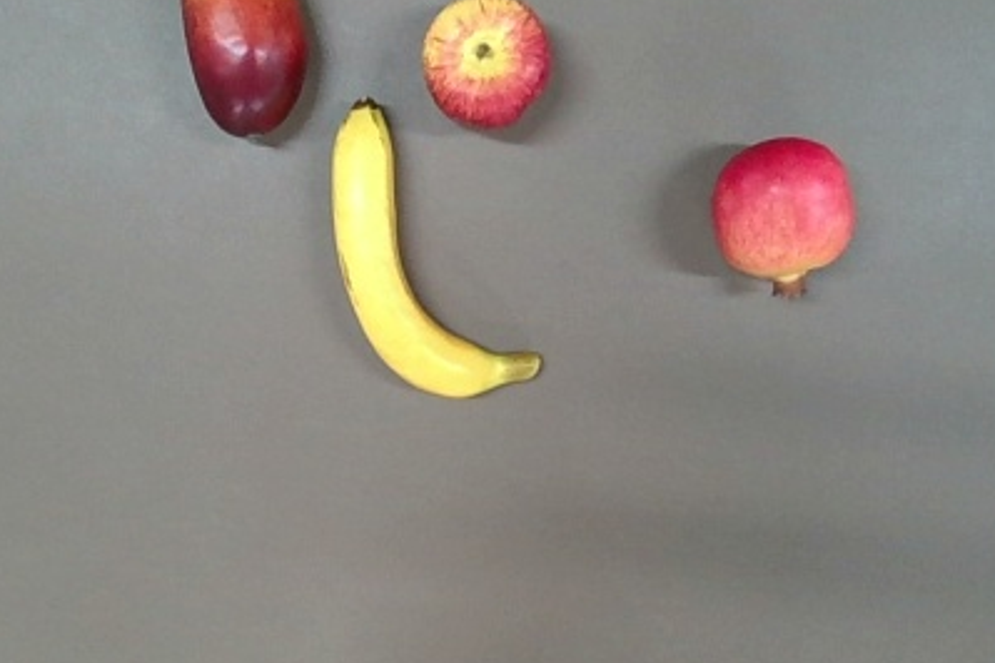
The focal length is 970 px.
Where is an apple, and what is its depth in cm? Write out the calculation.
Location: (487, 48)
Edges: (438, 106), (533, 11)
Size in pixels = sqrt((533 - 438)^2 + (106 - 11)^2) = 134 px
Physical size ≈ 7.1 cm
Distance = focal length * physical size / size in pixels = 970 * 7.1 / 134 = 51.4 cm
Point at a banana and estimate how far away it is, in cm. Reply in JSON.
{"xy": [432, 360], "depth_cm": 57.7}
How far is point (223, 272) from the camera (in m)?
0.607
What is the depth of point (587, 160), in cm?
58.0
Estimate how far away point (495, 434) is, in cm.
61.7
